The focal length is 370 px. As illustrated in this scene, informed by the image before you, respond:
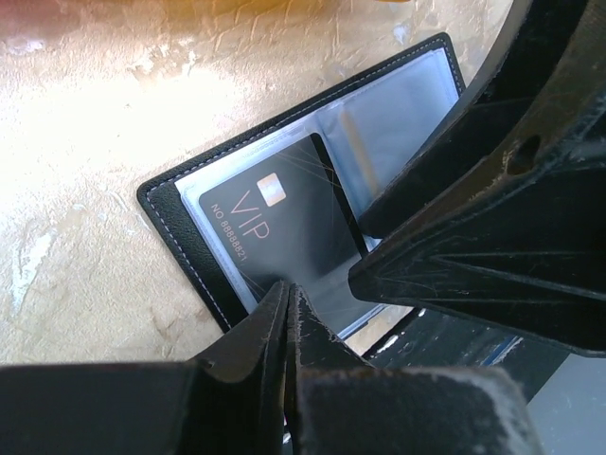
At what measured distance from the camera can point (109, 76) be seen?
122 millimetres

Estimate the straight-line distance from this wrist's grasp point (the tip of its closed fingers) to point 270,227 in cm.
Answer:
2.7

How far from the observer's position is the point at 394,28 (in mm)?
168

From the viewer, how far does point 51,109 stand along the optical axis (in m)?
0.116

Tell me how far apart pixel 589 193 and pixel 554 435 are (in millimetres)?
250

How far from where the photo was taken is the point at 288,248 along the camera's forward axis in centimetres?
15.0

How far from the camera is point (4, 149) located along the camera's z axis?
112mm

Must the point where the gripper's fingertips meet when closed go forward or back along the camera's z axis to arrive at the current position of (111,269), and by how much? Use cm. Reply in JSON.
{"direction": "back", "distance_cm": 1.9}

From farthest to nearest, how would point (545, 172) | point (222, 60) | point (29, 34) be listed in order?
point (222, 60) > point (29, 34) > point (545, 172)

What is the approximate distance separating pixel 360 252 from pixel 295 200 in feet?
0.128

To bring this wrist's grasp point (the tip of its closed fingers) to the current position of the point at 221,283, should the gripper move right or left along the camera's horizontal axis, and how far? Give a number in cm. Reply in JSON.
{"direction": "left", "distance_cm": 2.6}

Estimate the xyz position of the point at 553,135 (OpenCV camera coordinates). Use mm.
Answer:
(48, -19, 72)

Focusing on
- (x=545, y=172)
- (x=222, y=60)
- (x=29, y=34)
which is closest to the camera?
(x=545, y=172)

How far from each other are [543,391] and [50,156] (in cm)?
30.0

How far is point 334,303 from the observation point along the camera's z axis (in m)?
0.164

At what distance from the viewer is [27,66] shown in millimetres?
113

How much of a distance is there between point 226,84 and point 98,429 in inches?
5.16

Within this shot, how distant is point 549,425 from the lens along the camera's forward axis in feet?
0.823

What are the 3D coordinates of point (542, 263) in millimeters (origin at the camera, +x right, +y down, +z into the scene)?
(63, 9, 99)

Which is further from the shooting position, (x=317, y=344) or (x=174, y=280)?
(x=174, y=280)

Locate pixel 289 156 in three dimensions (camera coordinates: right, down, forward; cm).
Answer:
(-0.8, -2.9, 14.5)

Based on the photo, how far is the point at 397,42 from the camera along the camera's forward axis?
170mm

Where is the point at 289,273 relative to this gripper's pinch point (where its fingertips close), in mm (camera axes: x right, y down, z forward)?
(0, -7, 4)

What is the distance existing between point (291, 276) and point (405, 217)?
0.053m

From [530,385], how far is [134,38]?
0.931ft

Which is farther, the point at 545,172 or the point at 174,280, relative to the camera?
the point at 174,280

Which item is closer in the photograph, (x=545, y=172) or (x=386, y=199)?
(x=545, y=172)
